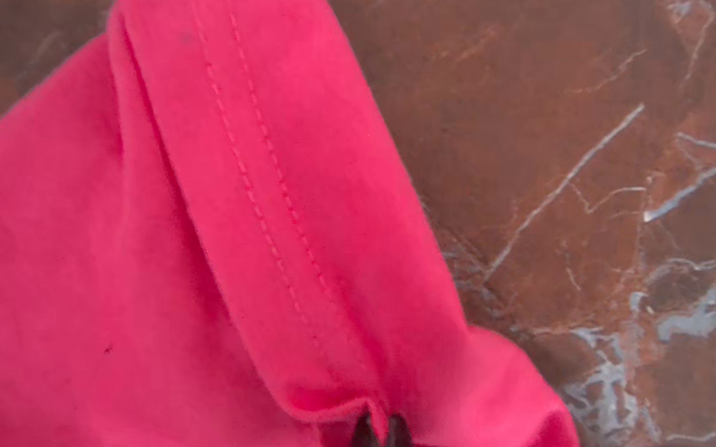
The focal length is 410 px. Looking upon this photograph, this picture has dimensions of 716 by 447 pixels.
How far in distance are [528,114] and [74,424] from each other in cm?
12.4

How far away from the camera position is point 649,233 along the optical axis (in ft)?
0.351

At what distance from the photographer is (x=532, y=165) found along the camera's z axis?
0.102 metres

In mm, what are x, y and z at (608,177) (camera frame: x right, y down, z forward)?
(67, -12, 104)

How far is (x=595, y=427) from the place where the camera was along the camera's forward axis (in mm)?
111

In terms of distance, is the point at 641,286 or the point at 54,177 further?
the point at 641,286

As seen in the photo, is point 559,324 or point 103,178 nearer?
point 103,178

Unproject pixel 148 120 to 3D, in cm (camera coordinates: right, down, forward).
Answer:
(-4.2, -2.0, 8.4)

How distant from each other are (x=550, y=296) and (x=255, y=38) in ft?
0.303

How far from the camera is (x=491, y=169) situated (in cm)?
10.1

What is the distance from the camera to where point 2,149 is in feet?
0.277

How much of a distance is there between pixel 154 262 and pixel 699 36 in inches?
5.72

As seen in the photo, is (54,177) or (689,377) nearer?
(54,177)

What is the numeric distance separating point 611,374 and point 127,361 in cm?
12.1

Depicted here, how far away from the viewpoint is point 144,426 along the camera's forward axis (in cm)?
9.2

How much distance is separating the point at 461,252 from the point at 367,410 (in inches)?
1.62

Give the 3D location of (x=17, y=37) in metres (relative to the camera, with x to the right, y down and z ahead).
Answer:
(-0.071, -0.037, 0.089)

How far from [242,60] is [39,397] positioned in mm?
79

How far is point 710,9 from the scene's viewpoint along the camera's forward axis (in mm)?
102

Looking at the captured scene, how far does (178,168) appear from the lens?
0.084m

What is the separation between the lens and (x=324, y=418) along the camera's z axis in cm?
8.9
